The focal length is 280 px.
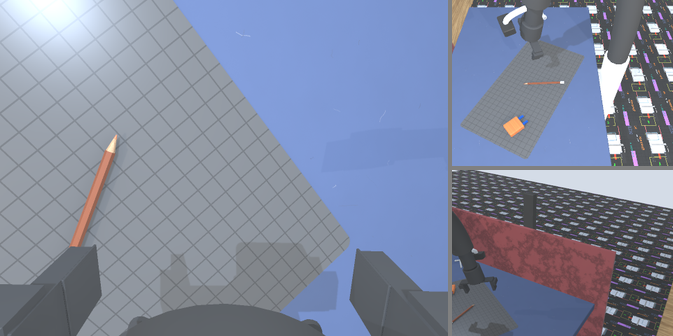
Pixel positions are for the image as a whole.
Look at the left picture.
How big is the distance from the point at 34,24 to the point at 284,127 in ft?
0.631

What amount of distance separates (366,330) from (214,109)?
0.265 metres

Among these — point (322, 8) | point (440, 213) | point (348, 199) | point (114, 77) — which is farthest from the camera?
point (440, 213)

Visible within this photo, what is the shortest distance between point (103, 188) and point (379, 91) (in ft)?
0.806

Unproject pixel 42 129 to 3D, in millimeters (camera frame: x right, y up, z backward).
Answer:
(-125, 27, -191)

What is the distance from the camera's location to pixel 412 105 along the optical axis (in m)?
0.256

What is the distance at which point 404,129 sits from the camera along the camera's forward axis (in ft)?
0.845

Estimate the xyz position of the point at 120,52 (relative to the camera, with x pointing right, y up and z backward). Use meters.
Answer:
(-0.073, 0.082, -0.196)

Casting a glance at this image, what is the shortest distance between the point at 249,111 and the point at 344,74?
0.297 ft

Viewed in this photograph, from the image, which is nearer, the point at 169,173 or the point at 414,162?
the point at 169,173

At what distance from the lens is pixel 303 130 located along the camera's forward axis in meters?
0.235

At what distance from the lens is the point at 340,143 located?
24.5 cm

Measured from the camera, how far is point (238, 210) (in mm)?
231

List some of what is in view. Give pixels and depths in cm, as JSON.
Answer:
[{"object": "pencil", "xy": [93, 195], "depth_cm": 19.8}]

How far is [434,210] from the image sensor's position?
278 millimetres

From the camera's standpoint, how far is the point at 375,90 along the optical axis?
0.245m

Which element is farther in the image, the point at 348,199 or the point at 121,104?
the point at 348,199

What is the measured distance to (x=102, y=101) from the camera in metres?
0.197
